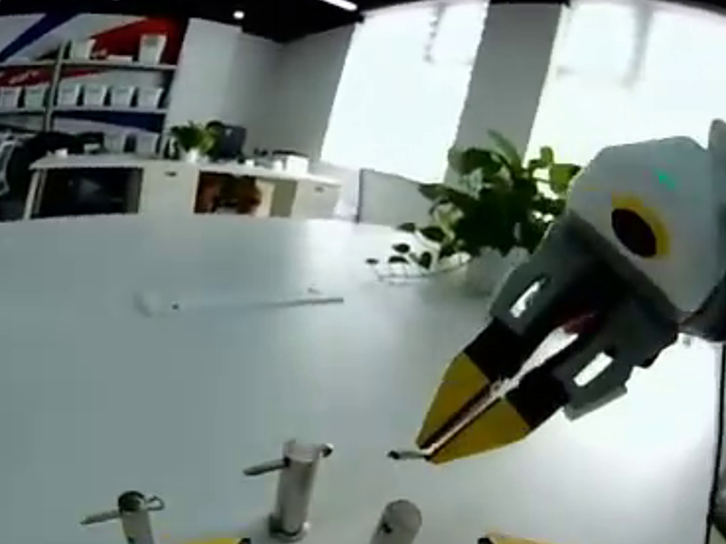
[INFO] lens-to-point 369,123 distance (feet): 13.4
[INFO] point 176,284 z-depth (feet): 1.8
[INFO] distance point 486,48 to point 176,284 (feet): 10.3
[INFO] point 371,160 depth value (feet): 13.2
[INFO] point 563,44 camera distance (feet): 8.1
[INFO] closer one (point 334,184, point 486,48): point 486,48
